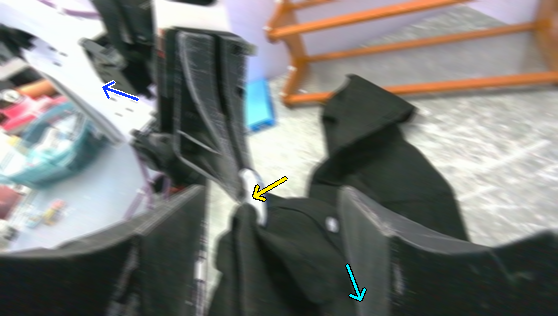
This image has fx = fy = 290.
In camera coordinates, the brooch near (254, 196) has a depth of 0.189 m.
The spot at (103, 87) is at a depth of 0.452 m.
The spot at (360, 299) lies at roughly 0.115 m from the camera.
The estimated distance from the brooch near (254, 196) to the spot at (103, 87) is 0.400 m.
